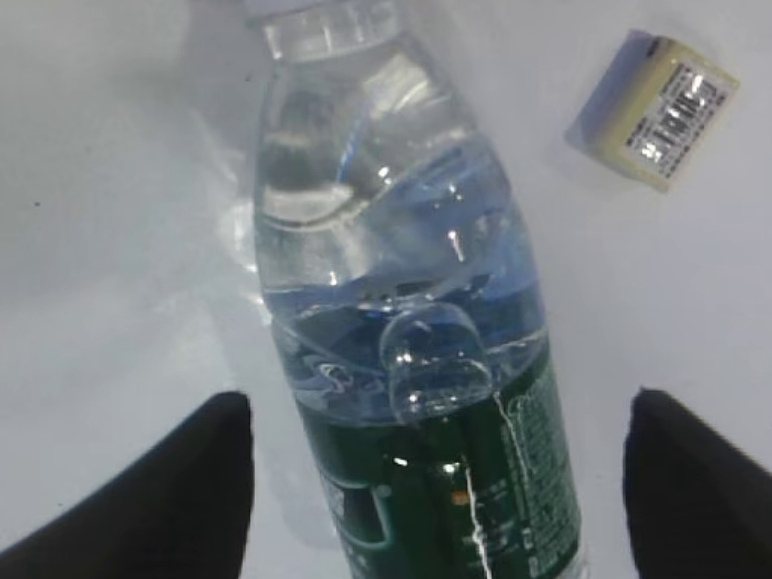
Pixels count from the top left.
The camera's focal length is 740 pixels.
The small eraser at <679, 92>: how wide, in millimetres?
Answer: 22
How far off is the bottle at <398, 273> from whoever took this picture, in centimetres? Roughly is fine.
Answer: 14
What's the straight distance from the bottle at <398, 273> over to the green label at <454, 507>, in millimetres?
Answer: 52
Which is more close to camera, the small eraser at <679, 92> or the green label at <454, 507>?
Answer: green label
